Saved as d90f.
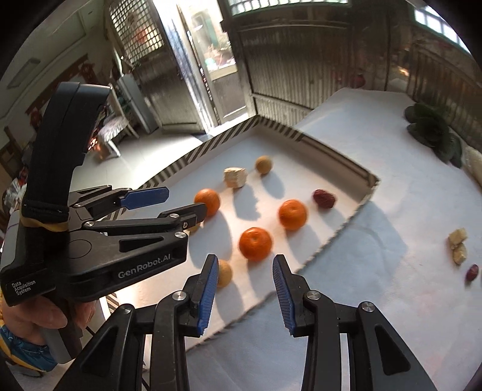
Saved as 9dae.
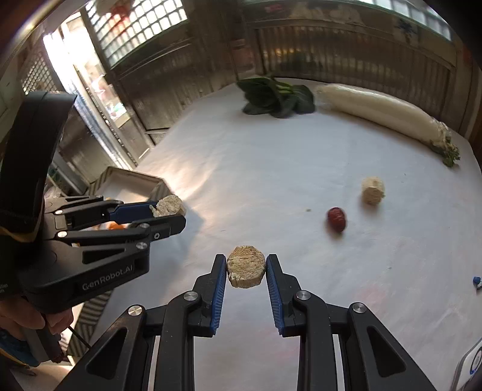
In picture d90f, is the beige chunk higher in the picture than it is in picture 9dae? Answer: Yes.
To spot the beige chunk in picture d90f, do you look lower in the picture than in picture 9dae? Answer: No.
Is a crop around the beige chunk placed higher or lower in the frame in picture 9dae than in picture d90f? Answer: Lower.
